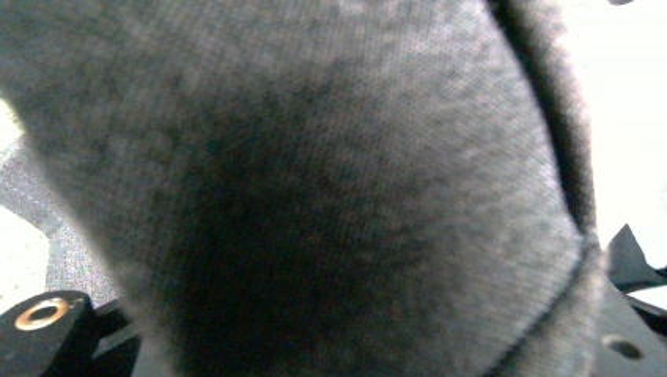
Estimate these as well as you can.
Prompt: Judging from the image, how far is the spot at (645, 153) from the spot at (617, 19)?
Options: 15.8 centimeters | 29.0 centimeters
Response: 15.8 centimeters

Prompt: The spot at (631, 18) and the spot at (625, 173): distance?
Options: 27.7 centimeters | 18.7 centimeters
Response: 18.7 centimeters

Prompt: How far is the spot at (637, 25) from me, looking through this camera?
Options: 20.5 centimeters | 136.4 centimeters | 38.6 centimeters | 72.6 centimeters
Response: 38.6 centimeters

Prompt: Find out if the spot at (631, 18) is farther than 20 centimeters from the camera
Options: Yes | No
Response: Yes

Prompt: What's the depth of the spot at (625, 173) in this frame?
Options: 34.9 centimeters | 21.0 centimeters
Response: 34.9 centimeters

Prompt: Please verify whether the lens is less than 69 centimeters from the spot at (645, 153).
Options: No | Yes
Response: Yes

Prompt: Depth reading at the spot at (617, 19)?
Options: 38.4 centimeters | 157.9 centimeters | 320.3 centimeters | 77.8 centimeters
Response: 38.4 centimeters

